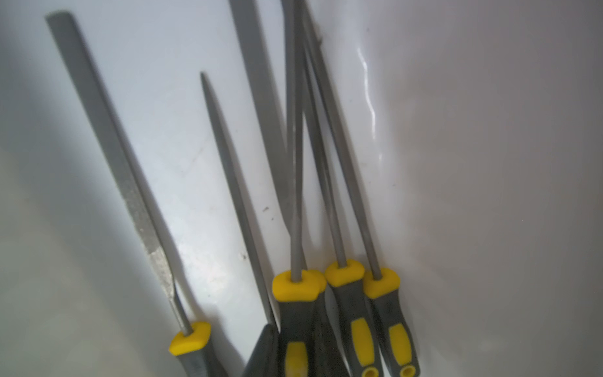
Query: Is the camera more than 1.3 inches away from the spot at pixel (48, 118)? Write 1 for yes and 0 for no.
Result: 1
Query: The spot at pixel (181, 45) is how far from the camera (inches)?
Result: 2.9
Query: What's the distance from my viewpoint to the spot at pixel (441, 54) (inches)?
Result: 3.4
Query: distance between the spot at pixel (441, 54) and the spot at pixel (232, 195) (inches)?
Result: 3.8
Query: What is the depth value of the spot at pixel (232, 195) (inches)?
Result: 3.5
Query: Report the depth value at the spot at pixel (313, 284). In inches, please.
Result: 3.3
